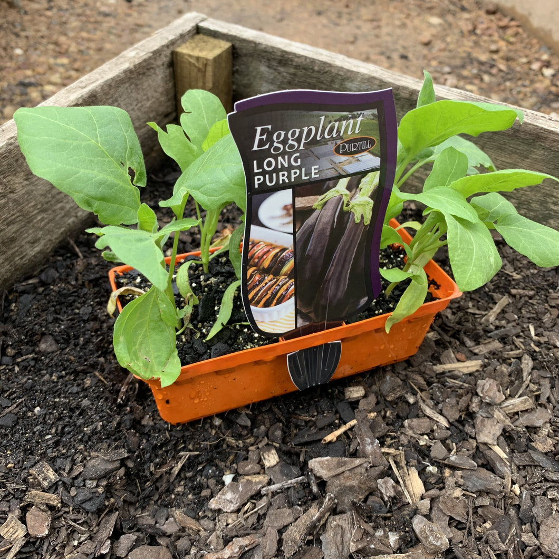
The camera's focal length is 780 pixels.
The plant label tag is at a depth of 30.7cm.
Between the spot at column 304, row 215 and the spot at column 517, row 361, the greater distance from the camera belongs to the spot at column 517, row 361.
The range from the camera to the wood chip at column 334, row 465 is 34.9cm.
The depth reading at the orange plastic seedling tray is 34.6cm.
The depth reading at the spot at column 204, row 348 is 34.2cm.
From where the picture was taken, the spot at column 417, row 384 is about 38.9cm away.
